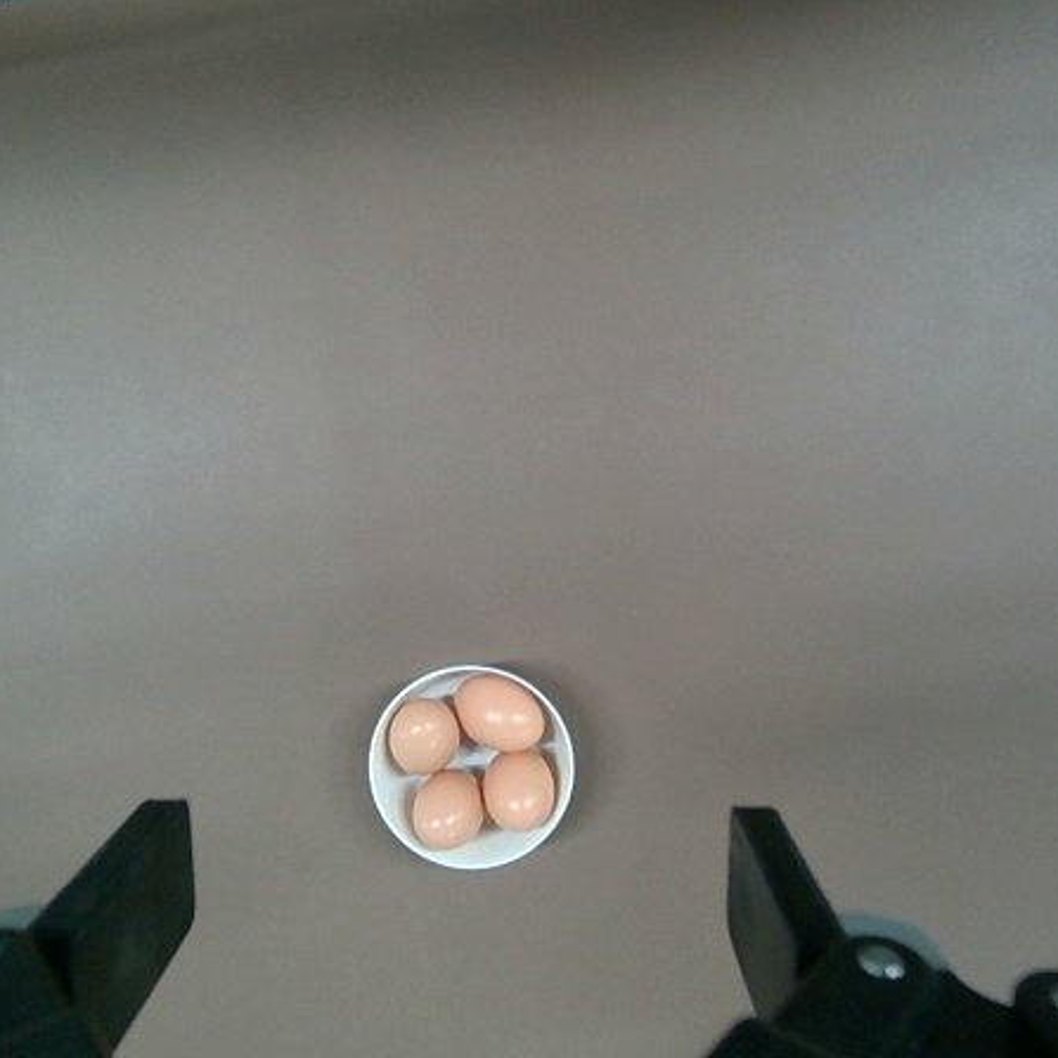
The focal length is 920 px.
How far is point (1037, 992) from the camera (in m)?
0.10
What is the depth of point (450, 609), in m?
0.58
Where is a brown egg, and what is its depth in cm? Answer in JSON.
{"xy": [519, 784], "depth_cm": 53.0}
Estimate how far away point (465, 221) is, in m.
0.57
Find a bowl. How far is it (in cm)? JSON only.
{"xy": [500, 846], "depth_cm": 53.5}
